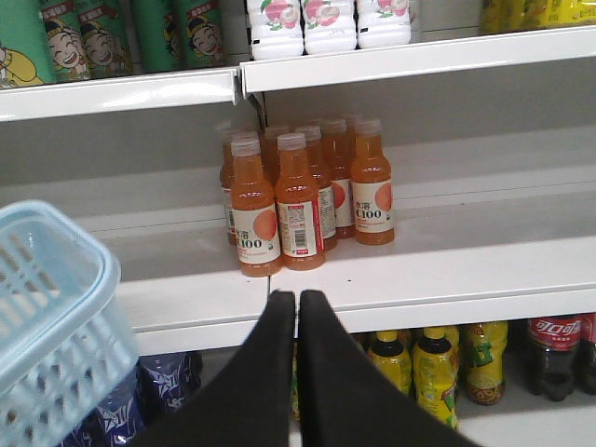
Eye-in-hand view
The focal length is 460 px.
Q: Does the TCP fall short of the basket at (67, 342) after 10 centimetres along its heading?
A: Yep.
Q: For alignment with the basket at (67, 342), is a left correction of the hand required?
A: Yep.
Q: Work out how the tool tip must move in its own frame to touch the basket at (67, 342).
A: 16.5 centimetres left, then 14.2 centimetres down, then 18.3 centimetres forward.
